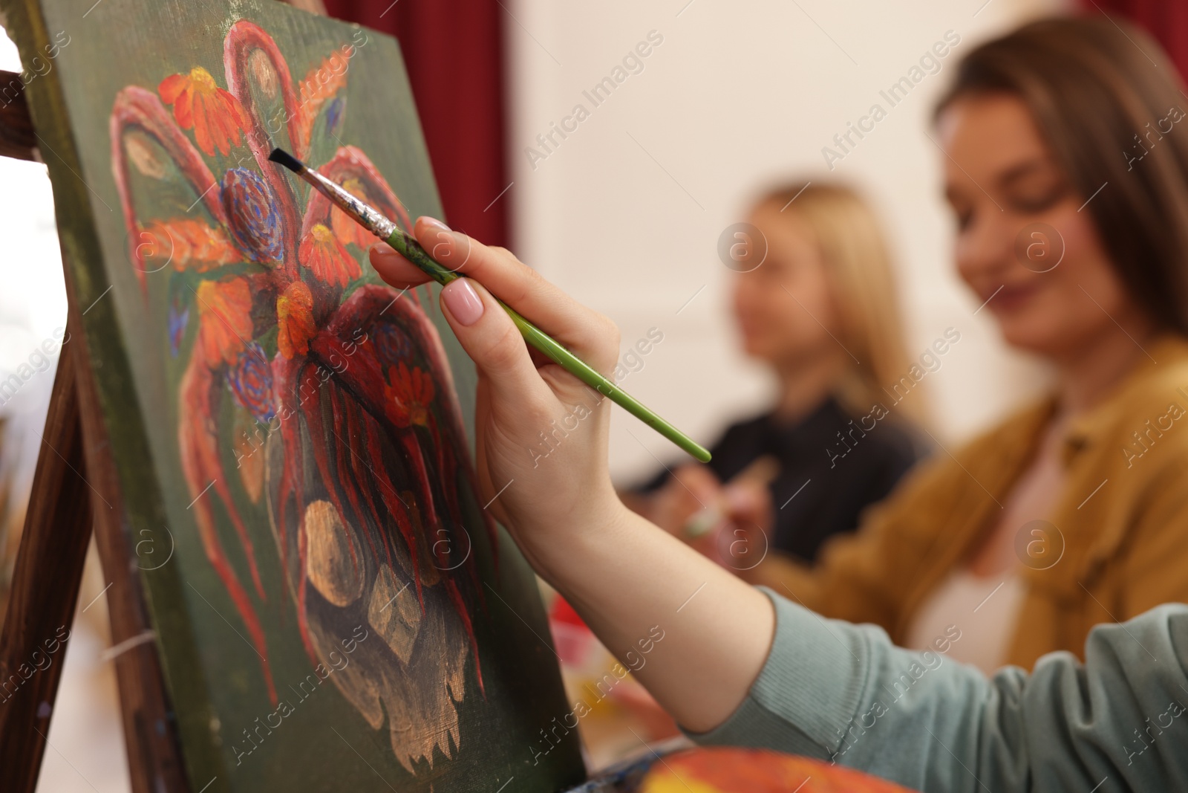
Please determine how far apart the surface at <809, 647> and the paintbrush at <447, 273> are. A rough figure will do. 8 in
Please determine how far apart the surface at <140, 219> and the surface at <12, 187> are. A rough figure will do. 6 in
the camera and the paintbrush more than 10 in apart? yes
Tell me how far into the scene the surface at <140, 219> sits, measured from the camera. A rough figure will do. 14 in
